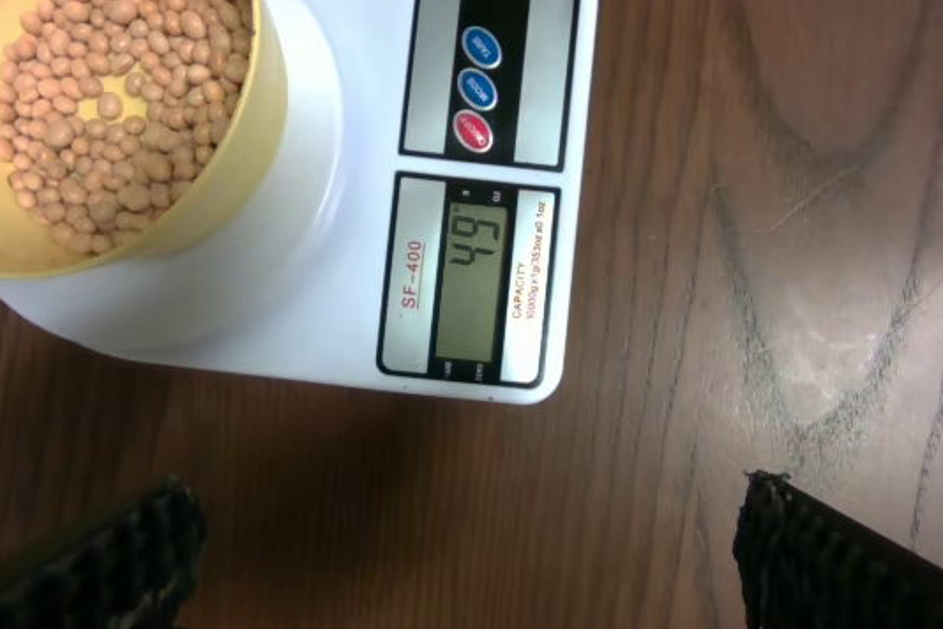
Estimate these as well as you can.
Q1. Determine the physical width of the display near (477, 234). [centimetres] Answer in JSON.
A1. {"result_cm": 2.0}

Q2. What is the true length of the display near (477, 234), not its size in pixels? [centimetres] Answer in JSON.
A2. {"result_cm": 5.2}

